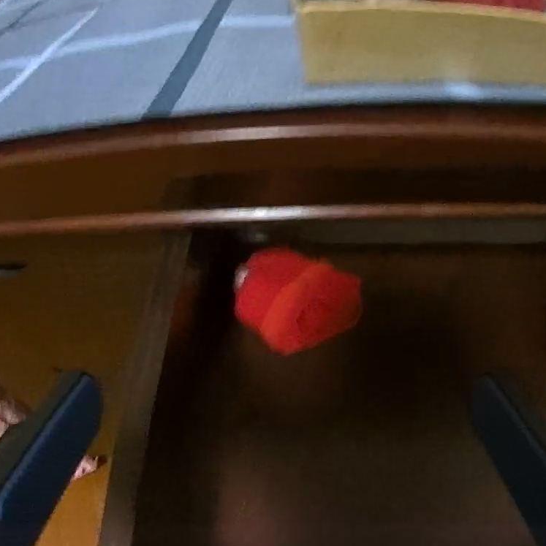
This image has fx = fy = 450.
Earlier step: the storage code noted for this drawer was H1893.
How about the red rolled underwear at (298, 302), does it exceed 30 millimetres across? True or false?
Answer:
True.
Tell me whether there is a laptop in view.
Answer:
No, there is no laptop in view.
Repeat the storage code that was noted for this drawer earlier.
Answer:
The storage code noted for this drawer was H1893.
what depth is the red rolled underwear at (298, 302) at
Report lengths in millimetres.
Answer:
236
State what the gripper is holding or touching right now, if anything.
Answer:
The gripper is not holding anything; its jaws are open with nothing between them.
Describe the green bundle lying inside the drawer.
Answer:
The bundle inside the drawer is not green; it is a bright red, soft-looking bundle.
